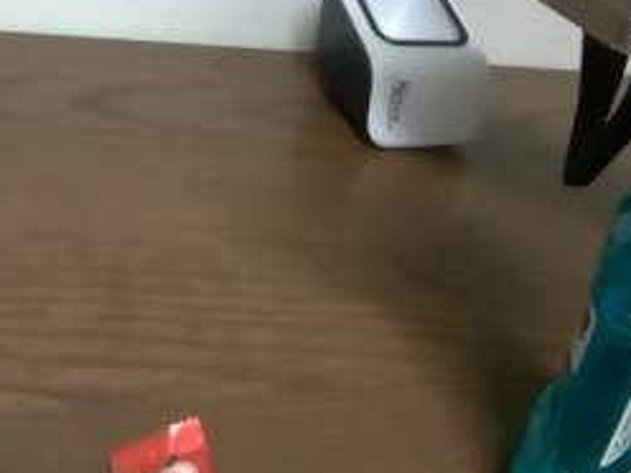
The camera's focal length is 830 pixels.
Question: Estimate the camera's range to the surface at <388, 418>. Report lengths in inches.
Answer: 13.6 in.

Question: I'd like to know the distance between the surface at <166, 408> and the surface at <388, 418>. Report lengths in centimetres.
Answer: approx 9.0 cm

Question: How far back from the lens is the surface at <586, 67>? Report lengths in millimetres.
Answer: Depth: 294 mm.

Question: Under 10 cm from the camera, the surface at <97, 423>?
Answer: no

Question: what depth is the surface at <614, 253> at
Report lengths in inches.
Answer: About 10.1 in from the camera.

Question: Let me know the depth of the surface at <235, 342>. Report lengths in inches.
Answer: Depth: 14.4 in.

